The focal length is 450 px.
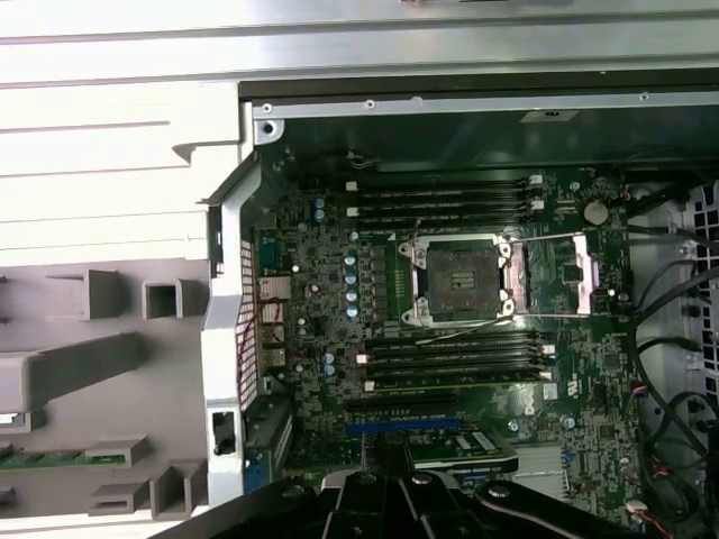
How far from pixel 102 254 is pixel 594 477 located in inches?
17.85

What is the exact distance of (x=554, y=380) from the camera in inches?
14.39

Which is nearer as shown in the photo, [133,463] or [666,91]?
[666,91]

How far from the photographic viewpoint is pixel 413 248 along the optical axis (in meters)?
0.362

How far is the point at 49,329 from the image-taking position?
36.8 cm

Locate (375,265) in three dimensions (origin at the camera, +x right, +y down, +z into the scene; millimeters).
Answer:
(14, -8, 358)

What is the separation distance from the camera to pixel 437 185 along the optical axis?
365 mm

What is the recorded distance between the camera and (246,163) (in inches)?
8.67

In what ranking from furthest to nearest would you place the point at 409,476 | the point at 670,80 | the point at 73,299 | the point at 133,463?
the point at 73,299, the point at 133,463, the point at 670,80, the point at 409,476

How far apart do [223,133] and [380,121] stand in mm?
79

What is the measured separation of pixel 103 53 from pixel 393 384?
1.232ft

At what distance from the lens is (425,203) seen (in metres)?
0.365

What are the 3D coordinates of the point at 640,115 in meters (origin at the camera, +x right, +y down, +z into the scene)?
(0.151, -0.086, 0.236)

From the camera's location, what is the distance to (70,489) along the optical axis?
1.197 feet

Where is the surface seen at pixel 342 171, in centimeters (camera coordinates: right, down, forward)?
(-1.3, -8.4, 35.9)

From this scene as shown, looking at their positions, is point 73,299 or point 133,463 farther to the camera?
point 73,299

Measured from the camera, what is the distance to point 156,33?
383mm

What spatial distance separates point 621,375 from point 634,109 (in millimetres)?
234

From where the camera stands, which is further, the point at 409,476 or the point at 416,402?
the point at 416,402

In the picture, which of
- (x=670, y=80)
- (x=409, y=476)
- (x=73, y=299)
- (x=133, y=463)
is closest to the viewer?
(x=409, y=476)

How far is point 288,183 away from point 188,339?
0.155 metres

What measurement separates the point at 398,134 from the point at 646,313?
241 millimetres

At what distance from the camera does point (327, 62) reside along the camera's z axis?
38.5 cm
